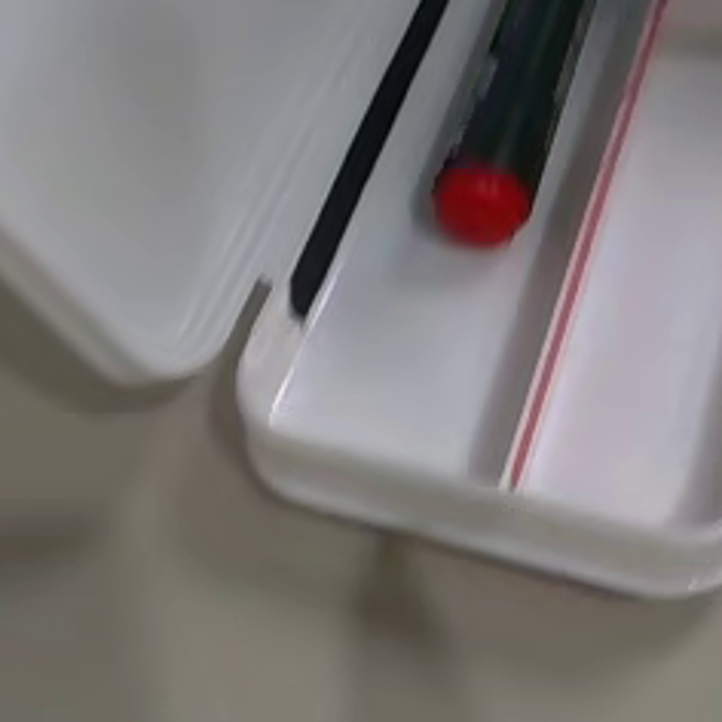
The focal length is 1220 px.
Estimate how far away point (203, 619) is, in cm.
21.3
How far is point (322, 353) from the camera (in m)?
0.23
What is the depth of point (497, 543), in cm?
20.5
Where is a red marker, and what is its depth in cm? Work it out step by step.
Pixel: (527, 38)
Edge pixels: (498, 24), (579, 54)
Apparent size = sqrt((579 - 498)**2 + (54 - 24)**2) = 86 px
Actual size ~ 1.8 cm
Distance = focal length * actual size / apparent size = 1220 * 1.8 / 86 = 25.5 cm
